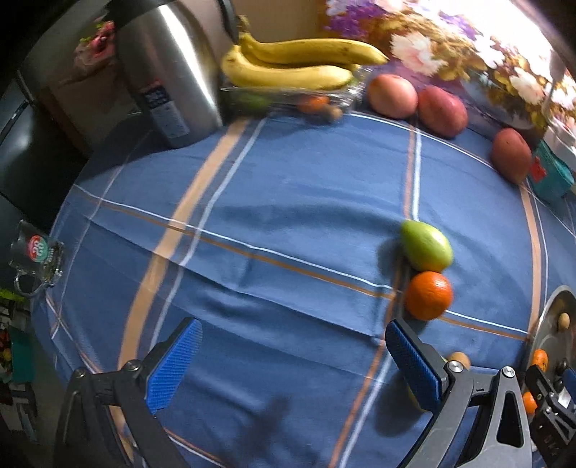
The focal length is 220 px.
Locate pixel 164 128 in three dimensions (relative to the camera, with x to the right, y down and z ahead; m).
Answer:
(-0.173, -0.170, 0.230)

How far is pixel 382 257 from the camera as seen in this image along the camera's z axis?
0.588 feet

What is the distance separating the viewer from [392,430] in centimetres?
12.6

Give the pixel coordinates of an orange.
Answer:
(428, 295)

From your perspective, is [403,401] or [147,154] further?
[147,154]

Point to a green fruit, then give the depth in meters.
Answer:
[427,246], 0.149 meters

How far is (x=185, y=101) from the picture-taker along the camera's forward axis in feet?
0.670

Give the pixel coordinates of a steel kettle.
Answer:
[169, 76]

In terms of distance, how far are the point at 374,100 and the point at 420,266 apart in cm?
22.5

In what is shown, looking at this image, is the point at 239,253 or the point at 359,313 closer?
the point at 359,313

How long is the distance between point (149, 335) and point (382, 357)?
0.213 meters

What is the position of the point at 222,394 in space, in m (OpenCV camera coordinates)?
(-0.058, 0.118, 0.152)

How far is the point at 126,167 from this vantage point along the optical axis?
0.888 feet

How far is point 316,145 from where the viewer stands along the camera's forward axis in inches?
9.09

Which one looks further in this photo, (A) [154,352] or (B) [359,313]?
(B) [359,313]

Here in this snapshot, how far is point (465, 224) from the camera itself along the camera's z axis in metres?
0.179

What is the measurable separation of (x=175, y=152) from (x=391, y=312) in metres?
0.327

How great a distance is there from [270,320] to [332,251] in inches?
3.03

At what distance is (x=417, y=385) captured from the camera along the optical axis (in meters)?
0.069

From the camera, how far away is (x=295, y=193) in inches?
8.21
